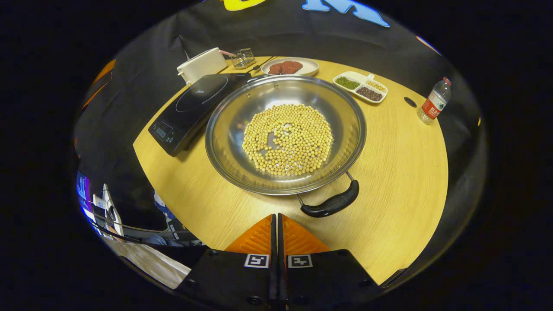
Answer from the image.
Say the depth of the pot at <285, 134>. In centimeters, please. Answer: 25.3 cm
Please compute the straight-line distance between point <271, 175> and the pot at <285, 134>. In centimeters, please. Answer: 9.0 cm
What's the distance to point <271, 175> from the camera position, in centimeters? Answer: 22.2 cm
How far does point <197, 206> lie from the point of view of this shot, in centimeters? Answer: 23.4 cm
In this picture, how far from the camera is point <362, 141>, in centimeters? Answer: 15.5 cm
